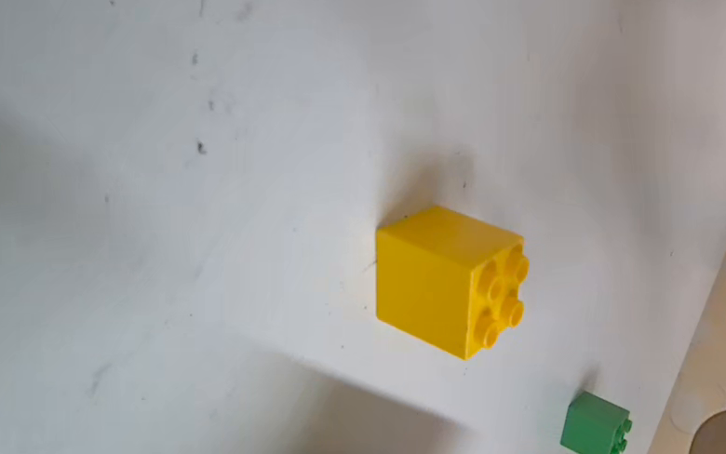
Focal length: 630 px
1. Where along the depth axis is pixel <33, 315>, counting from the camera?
It's about 0.138 m away.
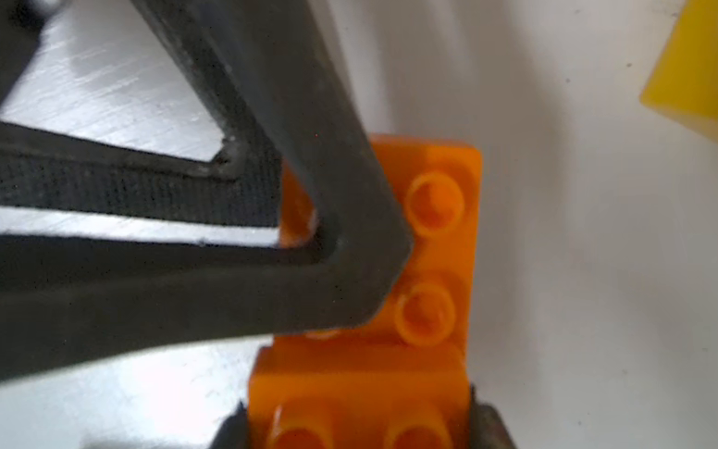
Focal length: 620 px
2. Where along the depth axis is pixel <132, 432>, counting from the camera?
It's about 0.163 m away.
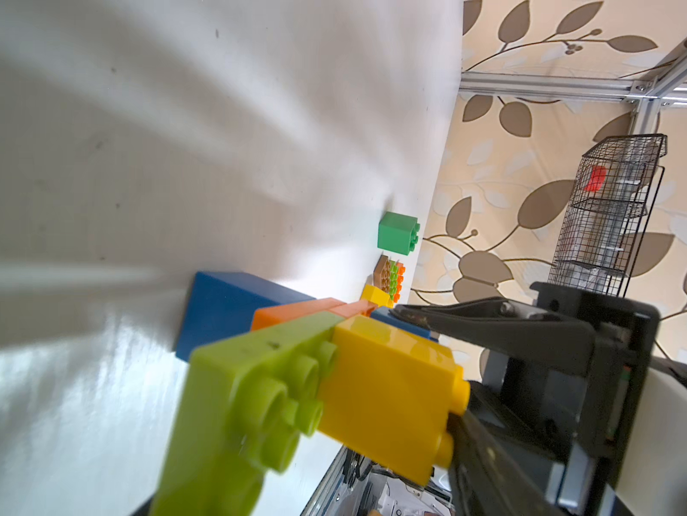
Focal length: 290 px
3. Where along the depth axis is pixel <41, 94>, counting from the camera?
It's about 0.062 m away.
